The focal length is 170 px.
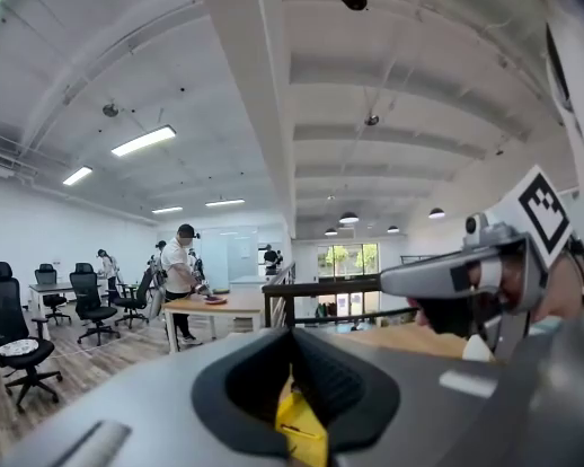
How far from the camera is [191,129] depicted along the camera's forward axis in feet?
8.820

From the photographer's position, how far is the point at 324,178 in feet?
17.080

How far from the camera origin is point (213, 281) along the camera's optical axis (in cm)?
512.5

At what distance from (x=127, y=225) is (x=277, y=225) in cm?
487.0

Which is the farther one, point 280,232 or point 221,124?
point 280,232

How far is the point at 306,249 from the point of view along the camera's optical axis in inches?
232.67

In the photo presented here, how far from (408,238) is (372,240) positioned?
67.17 inches

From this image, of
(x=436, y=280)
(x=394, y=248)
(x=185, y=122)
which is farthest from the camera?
(x=394, y=248)

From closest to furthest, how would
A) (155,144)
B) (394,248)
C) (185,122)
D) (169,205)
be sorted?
1. (185,122)
2. (155,144)
3. (169,205)
4. (394,248)

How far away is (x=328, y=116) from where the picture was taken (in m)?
2.914

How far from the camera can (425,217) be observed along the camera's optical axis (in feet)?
18.929

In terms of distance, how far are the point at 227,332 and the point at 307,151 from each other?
4.156m

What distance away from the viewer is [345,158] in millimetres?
4227

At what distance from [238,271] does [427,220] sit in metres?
7.228

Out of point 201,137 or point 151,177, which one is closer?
point 201,137

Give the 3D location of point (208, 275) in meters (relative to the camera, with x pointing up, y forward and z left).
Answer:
(-1.384, 5.152, 2.771)

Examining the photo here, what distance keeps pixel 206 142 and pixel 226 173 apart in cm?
140.2

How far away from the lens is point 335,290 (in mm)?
1046

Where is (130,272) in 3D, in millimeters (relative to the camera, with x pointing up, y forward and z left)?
(-1147, 3949, 4991)

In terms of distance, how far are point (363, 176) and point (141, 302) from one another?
6.033 meters

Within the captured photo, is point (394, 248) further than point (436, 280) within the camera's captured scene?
Yes

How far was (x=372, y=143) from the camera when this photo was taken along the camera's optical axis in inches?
140.23

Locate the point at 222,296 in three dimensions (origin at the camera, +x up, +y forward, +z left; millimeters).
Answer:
(-730, 1824, 810)
